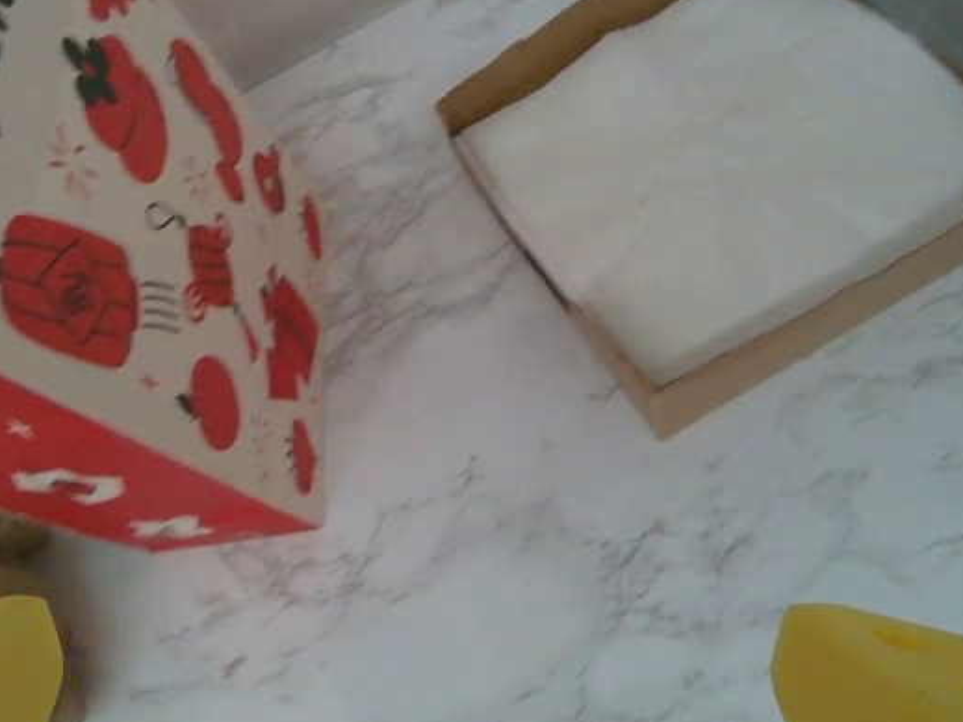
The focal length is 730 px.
the napkin box at pixel <728, 145> horizontal side vs hand = right
the red gift bag at pixel <78, 257> lateral offset from jaws (centimetres; count right as positive) = -11
gripper advance to level with the napkin box at pixel <728, 145> (centimetres) = 30
forward distance from the fingertips along the approach axis to the red gift bag at pixel <78, 257> (centimetres) = 15
